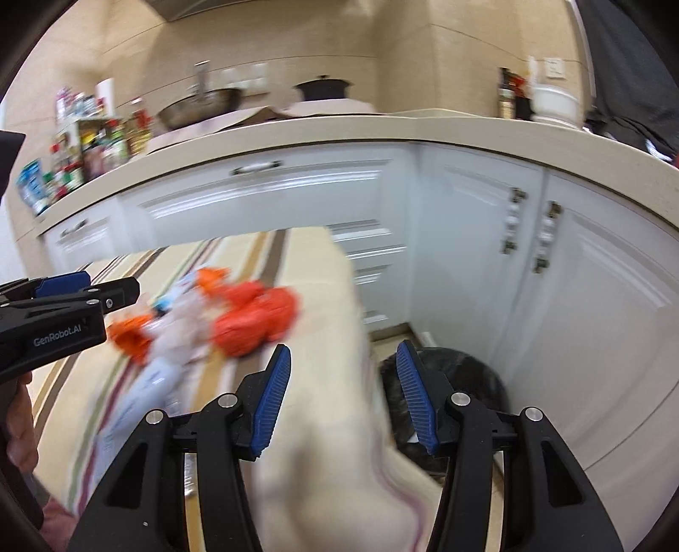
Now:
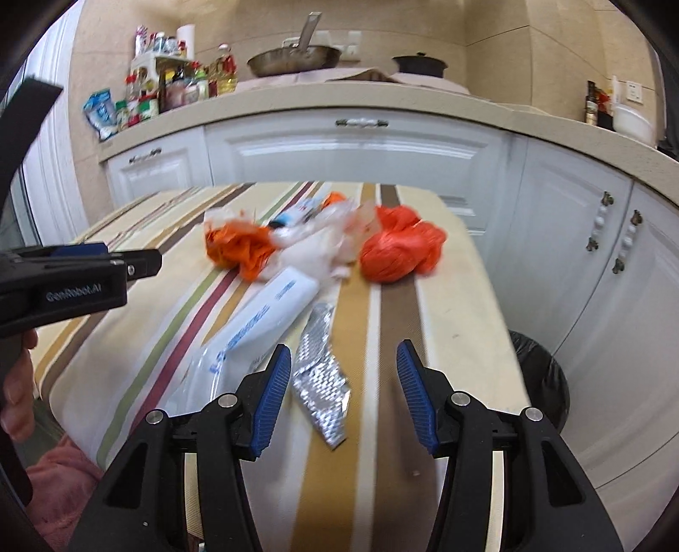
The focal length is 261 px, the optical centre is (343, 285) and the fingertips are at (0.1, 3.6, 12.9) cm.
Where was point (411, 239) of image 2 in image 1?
[247, 317]
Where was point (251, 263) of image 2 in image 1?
[137, 352]
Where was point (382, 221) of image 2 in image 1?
[230, 299]
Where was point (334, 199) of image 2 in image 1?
[203, 276]
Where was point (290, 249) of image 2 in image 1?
[158, 340]
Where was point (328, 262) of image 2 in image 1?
[188, 347]
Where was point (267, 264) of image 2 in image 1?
[147, 353]
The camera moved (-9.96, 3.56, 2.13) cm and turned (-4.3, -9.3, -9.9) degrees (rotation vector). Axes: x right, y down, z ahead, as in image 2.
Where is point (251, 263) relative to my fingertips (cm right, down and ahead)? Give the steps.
In image 1: (137, 352)
Lens distortion: too large to triangulate
Estimated depth ~ 20.1 cm
Right of the camera ~ -7.4 cm
Down from the camera ~ -1.8 cm
Offset = (right, down, depth) - fingertips = (-7.4, -1.8, 20.1) - (0.1, 3.6, 12.9) = (-7.5, -5.4, 7.2) cm
Would the fingertips close on that exact spot? no
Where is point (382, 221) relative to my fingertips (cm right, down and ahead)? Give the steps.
In image 1: (230, 299)
Lens distortion: too large to triangulate
Estimated depth ~ 21.5 cm
Right of the camera ~ 3.3 cm
Down from the camera ~ -5.4 cm
Offset = (right, down, depth) - fingertips = (3.3, -5.4, 21.5) - (0.1, 3.6, 12.9) = (3.2, -9.0, 8.6) cm
Would the fingertips close on that exact spot? no
